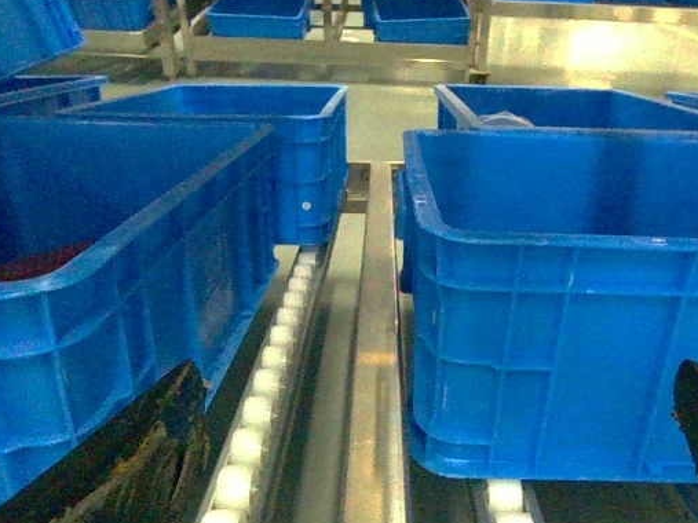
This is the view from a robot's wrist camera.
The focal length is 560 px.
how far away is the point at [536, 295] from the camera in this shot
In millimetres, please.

approximately 283 mm

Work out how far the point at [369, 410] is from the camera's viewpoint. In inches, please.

approximately 15.7 in

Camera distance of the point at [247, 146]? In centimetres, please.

approximately 48.9 cm

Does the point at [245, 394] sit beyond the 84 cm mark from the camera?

nope

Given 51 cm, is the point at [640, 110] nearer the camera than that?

nope

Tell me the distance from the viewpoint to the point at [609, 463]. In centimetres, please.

approximately 32.3 cm

